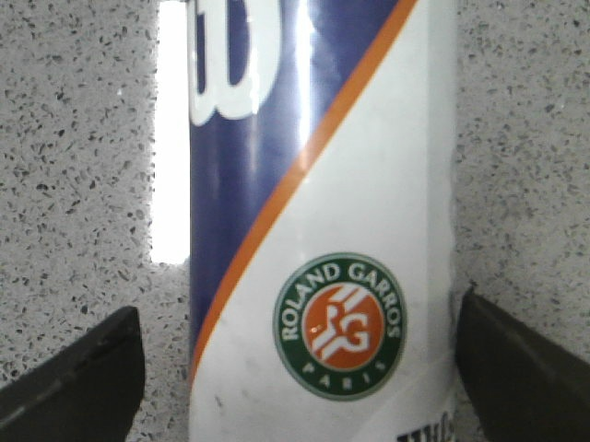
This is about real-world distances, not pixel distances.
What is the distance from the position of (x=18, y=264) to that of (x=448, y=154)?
0.478ft

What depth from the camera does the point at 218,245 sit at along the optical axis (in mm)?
86

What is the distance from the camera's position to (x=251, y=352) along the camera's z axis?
8.5cm

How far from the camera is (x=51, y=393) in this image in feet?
0.25

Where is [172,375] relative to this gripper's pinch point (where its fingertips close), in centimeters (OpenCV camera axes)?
(-4.2, 2.2, 3.2)

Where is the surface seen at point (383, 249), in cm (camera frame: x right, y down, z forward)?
(1.5, 0.7, 8.3)

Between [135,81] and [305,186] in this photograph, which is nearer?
[305,186]

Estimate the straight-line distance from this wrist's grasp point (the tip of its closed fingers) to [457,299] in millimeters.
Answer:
66

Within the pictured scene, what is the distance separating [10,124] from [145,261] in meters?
0.07

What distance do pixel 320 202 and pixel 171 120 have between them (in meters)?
0.09

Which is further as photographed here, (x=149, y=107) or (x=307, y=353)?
(x=149, y=107)

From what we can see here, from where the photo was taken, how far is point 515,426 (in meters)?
0.09

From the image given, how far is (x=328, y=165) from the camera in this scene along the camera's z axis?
80 mm

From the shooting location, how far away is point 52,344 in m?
0.16

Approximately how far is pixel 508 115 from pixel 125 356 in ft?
0.46

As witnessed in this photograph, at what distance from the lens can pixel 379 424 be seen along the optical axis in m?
0.09

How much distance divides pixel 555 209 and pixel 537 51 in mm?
54

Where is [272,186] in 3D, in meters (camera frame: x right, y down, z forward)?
(-0.005, -0.004, 0.081)

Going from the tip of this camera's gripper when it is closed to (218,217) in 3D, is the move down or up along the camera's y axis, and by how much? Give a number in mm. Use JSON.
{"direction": "up", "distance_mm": 31}

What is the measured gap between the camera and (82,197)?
0.16 meters

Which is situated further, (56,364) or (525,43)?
(525,43)

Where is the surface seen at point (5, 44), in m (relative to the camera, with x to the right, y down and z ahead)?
(-0.099, -0.057, 0.154)

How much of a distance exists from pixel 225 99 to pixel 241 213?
21 millimetres

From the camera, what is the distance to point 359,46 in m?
0.08

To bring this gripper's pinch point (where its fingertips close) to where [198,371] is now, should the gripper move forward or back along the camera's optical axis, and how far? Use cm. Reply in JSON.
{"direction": "back", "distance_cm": 2.5}
